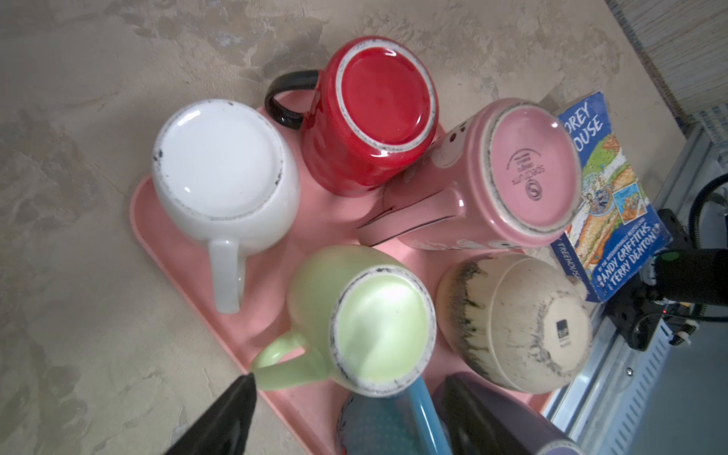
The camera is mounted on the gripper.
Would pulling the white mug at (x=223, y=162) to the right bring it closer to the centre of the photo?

yes

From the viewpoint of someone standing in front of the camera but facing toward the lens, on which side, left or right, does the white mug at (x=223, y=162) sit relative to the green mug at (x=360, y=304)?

right

